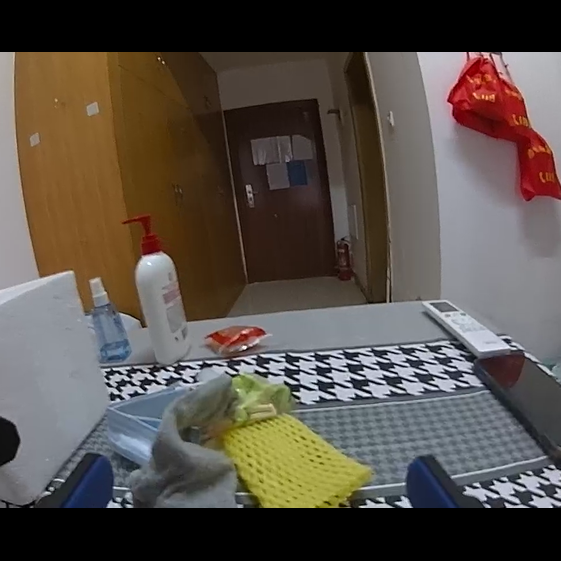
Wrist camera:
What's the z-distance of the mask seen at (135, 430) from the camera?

24.4 cm

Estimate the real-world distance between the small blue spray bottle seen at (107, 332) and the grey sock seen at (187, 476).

36.0 cm

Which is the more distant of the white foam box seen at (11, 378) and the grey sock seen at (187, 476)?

the white foam box

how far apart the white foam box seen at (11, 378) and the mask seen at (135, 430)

11.4 cm

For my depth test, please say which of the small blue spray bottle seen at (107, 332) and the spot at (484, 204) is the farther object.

the spot at (484, 204)

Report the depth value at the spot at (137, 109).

157.9 cm

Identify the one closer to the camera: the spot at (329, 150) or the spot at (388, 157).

the spot at (388, 157)

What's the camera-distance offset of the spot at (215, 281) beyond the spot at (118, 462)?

255.5 cm

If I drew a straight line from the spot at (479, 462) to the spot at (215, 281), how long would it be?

268.8 cm

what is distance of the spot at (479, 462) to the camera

21.1 cm

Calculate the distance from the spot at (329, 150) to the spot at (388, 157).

199.0 cm

